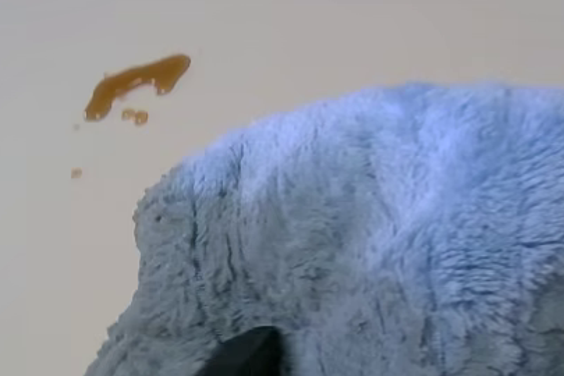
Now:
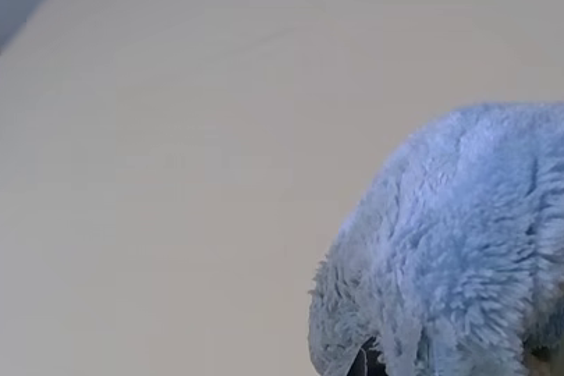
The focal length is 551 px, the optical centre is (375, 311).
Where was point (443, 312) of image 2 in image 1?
moved
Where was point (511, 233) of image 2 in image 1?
moved
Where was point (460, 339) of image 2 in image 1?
moved
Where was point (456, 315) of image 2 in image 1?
moved
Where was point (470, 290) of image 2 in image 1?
moved
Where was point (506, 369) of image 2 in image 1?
moved
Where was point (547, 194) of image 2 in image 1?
moved
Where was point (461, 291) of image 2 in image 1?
moved
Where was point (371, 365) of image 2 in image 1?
on the gripper
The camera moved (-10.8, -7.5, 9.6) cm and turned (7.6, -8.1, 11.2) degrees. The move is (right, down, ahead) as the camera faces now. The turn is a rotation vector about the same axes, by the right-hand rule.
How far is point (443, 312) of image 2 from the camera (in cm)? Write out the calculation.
Match in image 1: it moved, so can't triangulate
Depth ≈ 8.4 cm
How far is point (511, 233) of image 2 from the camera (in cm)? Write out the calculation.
Match in image 1: it moved, so can't triangulate
Depth ≈ 8.7 cm
